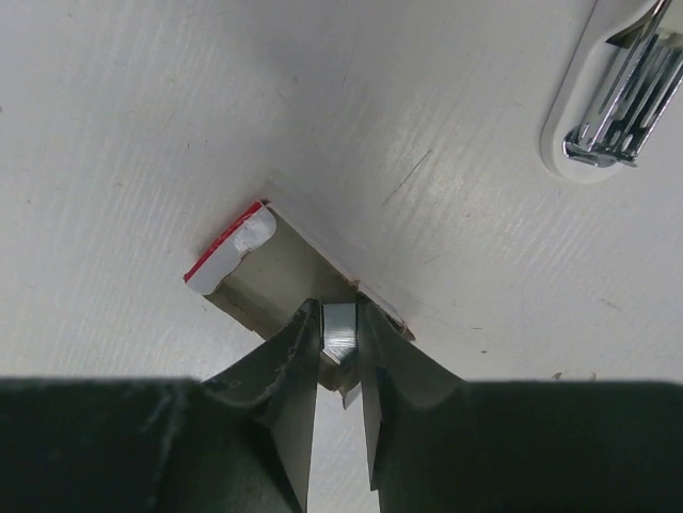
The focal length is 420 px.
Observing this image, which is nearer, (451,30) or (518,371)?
(451,30)

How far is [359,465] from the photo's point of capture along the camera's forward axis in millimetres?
188

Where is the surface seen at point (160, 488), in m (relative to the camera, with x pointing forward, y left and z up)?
(0.030, 0.013, -0.017)

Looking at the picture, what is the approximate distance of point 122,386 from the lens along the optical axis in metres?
0.034

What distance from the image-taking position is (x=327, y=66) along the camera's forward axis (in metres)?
0.123

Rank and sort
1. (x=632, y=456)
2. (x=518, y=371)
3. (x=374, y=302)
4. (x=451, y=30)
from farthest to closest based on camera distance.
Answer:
1. (x=518, y=371)
2. (x=374, y=302)
3. (x=451, y=30)
4. (x=632, y=456)

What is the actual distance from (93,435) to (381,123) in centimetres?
11.7

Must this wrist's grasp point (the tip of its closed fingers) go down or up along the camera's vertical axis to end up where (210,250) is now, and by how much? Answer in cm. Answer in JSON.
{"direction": "up", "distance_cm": 2.1}

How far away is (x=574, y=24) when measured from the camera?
0.120 meters

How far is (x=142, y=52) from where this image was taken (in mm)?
119

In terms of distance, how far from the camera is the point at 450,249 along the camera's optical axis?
0.147m

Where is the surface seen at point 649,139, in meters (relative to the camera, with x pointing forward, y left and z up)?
(0.135, -0.100, 0.039)

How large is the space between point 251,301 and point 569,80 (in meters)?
0.125

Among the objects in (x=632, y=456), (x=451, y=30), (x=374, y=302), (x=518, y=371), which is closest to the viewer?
(x=632, y=456)

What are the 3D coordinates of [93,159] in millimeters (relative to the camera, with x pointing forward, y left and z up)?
(131, 79, 32)

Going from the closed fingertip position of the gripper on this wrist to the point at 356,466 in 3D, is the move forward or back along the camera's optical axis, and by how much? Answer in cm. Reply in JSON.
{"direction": "forward", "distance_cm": 3.9}

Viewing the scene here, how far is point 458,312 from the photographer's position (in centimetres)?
15.8

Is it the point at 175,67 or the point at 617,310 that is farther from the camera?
the point at 617,310

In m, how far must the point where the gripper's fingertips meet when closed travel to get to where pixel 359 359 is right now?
0.020

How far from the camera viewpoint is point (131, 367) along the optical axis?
0.162 metres

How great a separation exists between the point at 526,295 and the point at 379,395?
0.333 feet

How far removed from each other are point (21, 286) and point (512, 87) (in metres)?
0.180

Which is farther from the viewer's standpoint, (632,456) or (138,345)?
(138,345)

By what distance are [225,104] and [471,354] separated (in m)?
0.128

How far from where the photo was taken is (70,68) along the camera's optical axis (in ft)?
0.395

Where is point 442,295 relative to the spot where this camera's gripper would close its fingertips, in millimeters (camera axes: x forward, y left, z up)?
(5, -38, 4)

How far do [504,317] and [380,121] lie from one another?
0.088 metres
